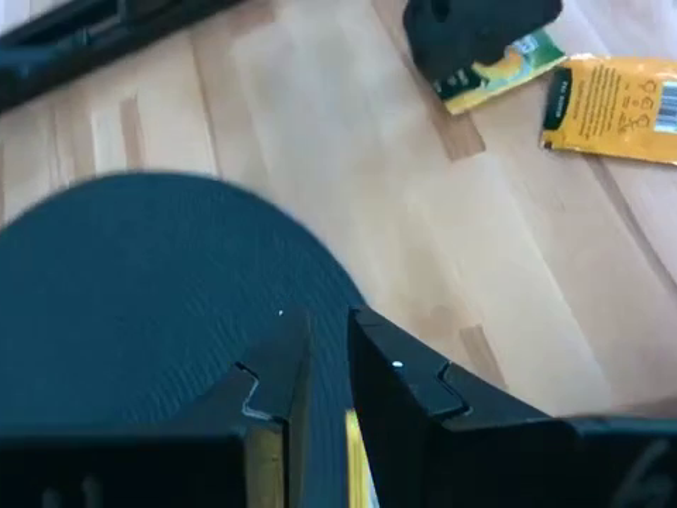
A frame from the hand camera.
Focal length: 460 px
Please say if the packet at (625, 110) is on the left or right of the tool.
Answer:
right
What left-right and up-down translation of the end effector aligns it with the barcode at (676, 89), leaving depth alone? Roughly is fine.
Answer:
199 mm to the right, 51 mm up
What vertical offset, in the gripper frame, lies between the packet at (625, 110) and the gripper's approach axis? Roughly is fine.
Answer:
40 mm up
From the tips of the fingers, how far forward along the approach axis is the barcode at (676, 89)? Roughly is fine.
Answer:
about 166 mm
